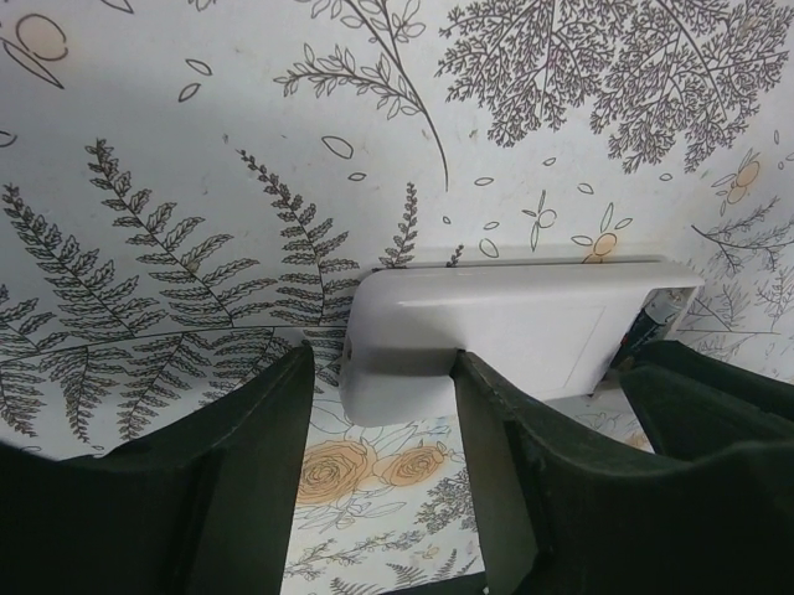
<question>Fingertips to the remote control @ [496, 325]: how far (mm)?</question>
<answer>I'd put it at 36 millimeters.</answer>
